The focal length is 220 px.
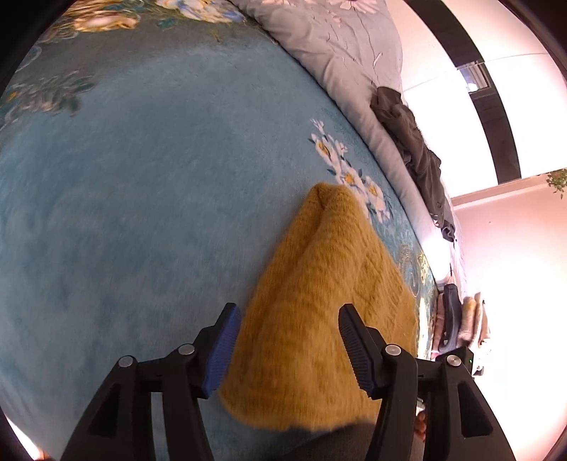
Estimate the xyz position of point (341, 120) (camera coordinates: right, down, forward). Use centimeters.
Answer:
(10.6, -24.7, 37.2)

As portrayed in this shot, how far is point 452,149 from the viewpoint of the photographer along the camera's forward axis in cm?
118.6

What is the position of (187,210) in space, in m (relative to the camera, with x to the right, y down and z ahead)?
(-0.081, -0.028, 0.161)

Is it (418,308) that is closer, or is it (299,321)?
(299,321)

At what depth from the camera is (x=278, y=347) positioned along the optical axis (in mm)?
128

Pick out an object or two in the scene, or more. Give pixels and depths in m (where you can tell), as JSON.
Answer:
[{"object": "blue floral blanket", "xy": [142, 184], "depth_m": 0.137}, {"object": "mustard knit sweater", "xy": [319, 301]}]

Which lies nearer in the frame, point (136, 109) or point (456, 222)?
point (136, 109)

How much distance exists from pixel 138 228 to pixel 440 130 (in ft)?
5.908

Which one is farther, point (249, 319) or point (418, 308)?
point (418, 308)

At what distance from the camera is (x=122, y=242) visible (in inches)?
4.81

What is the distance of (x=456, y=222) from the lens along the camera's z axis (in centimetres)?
121.8

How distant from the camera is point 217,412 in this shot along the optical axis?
5.37 inches

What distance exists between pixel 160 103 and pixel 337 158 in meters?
0.270

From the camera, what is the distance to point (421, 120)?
116.5cm

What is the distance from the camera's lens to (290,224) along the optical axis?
23.0 centimetres

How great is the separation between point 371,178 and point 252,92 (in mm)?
274

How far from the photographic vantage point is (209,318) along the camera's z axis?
15.6cm

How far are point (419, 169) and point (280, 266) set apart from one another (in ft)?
1.541
